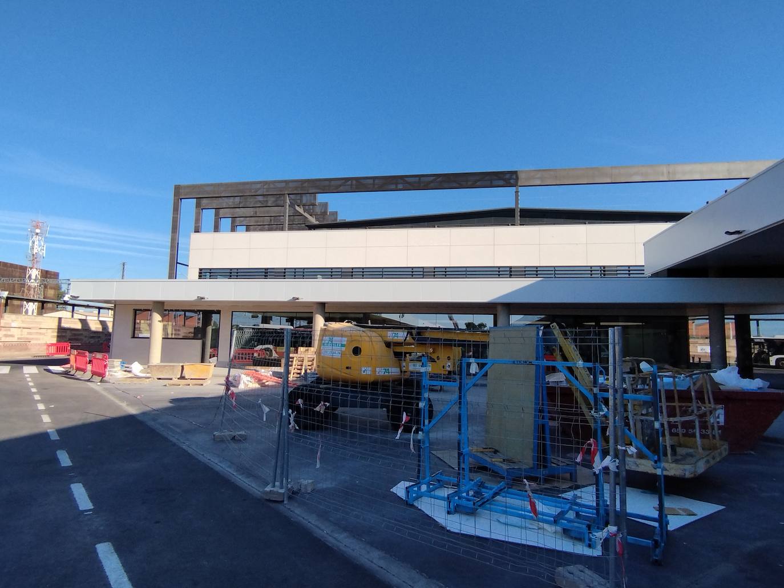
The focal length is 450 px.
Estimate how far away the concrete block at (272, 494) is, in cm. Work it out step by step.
Edge pixels: (261, 493), (285, 493)
Actual span ≈ 29.3 cm
Span in the image = 285 - 261 = 24 px
Depth = focal length * actual span / span in the image = 450 * 29.3 / 24 = 549.4 cm
